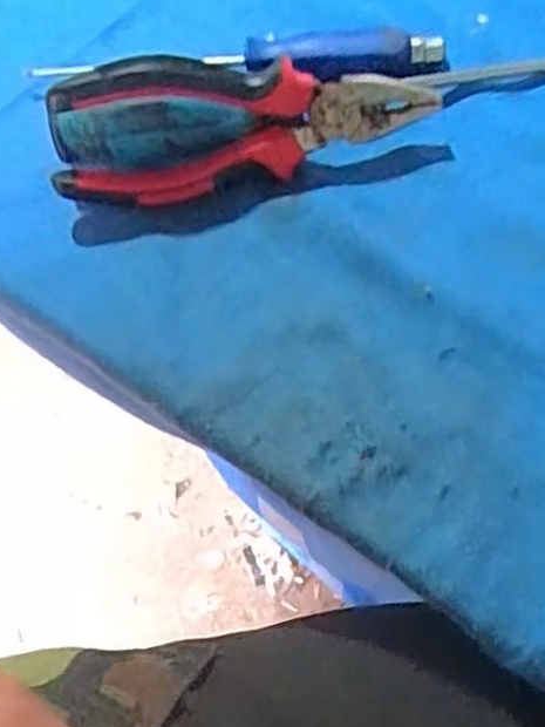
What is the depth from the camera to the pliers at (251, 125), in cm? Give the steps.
Edges: (52, 139), (443, 103)
Actual size parallel to the image plane ~ 16.8 cm
Apparent size = sqrt((443 - 52)**2 + (139 - 103)**2) = 393 px
Focal length ~ 890 px
Depth = focal length * actual size / apparent size = 890 * 16.8 / 393 = 38.0 cm
